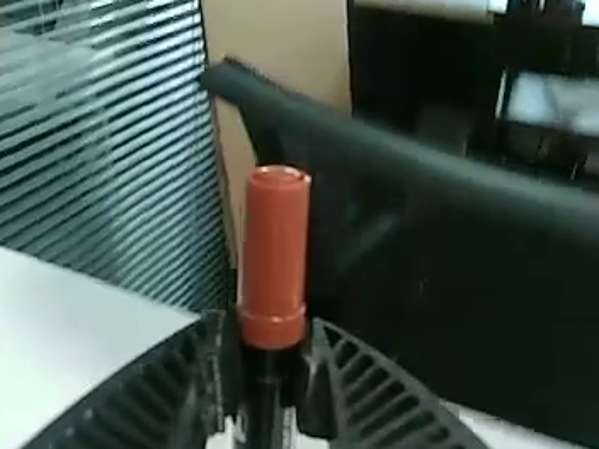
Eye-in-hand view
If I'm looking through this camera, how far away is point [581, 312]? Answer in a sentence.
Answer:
Seen from the camera, point [581, 312] lies at a depth of 20.5 in.
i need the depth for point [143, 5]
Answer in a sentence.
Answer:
Point [143, 5] has a depth from the camera of 49.6 in.
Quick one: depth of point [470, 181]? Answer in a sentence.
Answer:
From where the picture was taken, point [470, 181] is about 18.2 in away.
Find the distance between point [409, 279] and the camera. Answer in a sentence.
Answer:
In camera coordinates, point [409, 279] has a depth of 22.7 in.
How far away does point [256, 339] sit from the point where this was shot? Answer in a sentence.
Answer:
The estimated depth of point [256, 339] from the camera is 5.2 in.
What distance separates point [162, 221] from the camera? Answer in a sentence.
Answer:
Point [162, 221] has a depth from the camera of 56.3 in.
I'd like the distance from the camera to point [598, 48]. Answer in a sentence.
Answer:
Point [598, 48] appears at a camera distance of 56.3 in.
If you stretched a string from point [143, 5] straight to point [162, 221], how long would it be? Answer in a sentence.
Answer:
The vector from point [143, 5] to point [162, 221] has a length of 15.5 in.
